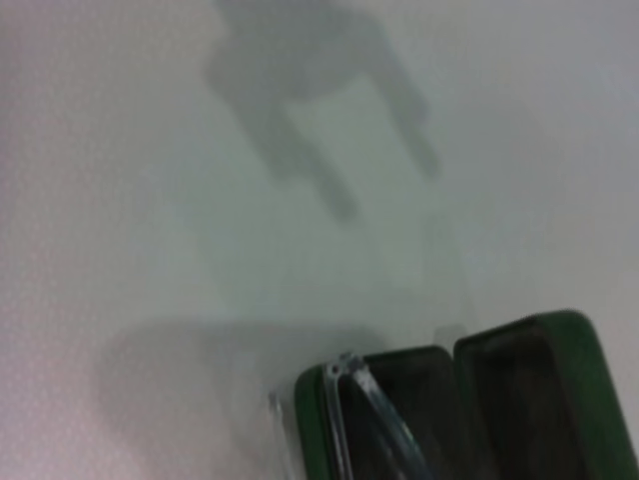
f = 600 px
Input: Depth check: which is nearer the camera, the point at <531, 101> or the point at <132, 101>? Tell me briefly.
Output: The point at <132, 101> is in front.
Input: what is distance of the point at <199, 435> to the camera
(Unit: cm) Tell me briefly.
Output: Its depth is about 18.6 cm.
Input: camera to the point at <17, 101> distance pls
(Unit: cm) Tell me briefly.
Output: Roughly 18.9 cm.
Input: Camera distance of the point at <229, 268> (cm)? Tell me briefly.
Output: Maybe 21.0 cm.
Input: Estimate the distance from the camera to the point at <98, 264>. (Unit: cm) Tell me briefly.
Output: Its depth is about 18.6 cm.
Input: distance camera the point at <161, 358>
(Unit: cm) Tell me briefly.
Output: Approximately 18.7 cm.
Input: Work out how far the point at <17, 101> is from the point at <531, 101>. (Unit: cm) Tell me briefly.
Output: Estimated: 26.4 cm.
